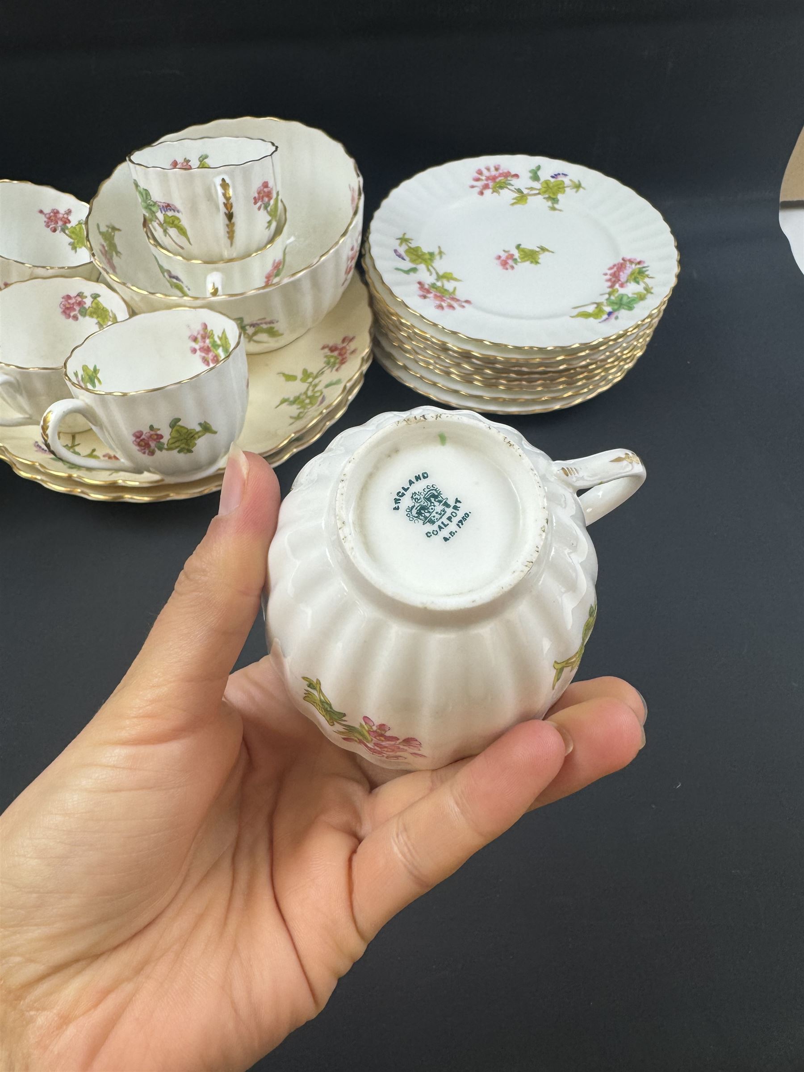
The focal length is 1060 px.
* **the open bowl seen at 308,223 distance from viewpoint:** 516 millimeters.
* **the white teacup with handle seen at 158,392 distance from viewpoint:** 407 millimeters.
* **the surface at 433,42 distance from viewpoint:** 550 millimeters.
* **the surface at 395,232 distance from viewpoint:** 533 millimeters.
